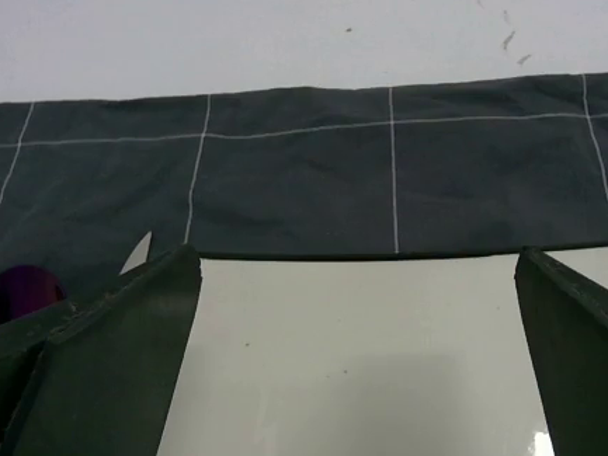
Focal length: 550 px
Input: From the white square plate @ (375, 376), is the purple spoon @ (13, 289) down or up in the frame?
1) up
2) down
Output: 1) up
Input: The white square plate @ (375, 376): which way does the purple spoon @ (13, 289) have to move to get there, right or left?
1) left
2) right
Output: 2) right
